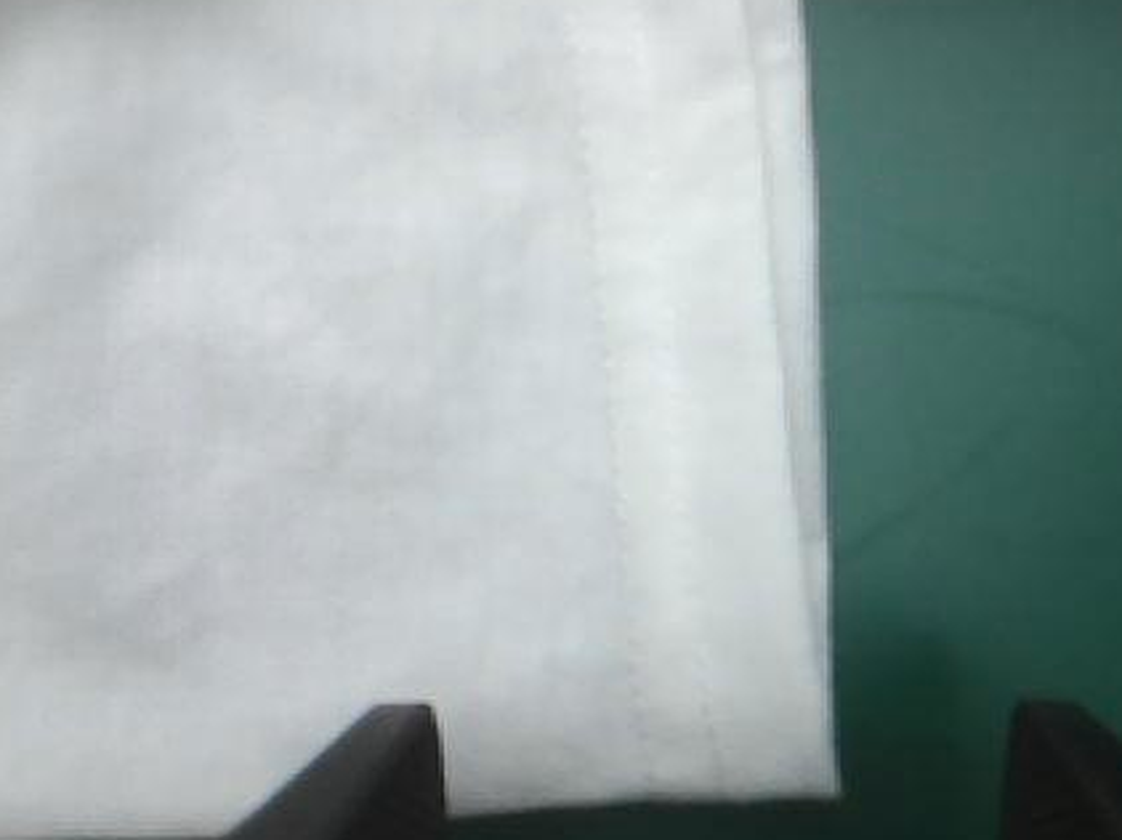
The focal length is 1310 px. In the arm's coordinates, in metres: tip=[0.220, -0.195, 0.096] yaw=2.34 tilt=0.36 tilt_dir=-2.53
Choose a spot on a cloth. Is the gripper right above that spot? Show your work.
Cloth: pixel (352, 309)
Spot straight below the gripper: (730, 751)
Offset right in the picture ≈ -0.037 m
Offset up in the picture ≈ 0.047 m
Picture right, in the arm's axes = (cos(yaw), sin(yaw)) = (cos(2.34), sin(2.34)) = (-0.696, 0.718)
Picture up, in the arm's axes = (-sin(yaw), cos(yaw)) = (-0.718, -0.696)
Move = offset right * picture right + offset up * picture up = -0.037 * (-0.696, 0.718) + 0.047 * (-0.718, -0.696) = (-0.008, -0.059) m
New position = tip + move = (0.220, -0.195) + (-0.008, -0.059) = (0.212, -0.254) m
Length of the move = sqrt((-0.008)^2 + (-0.059)^2) = 0.060 m
Lined up (within 0.02 m)? 0.060 >= 0.02, so no
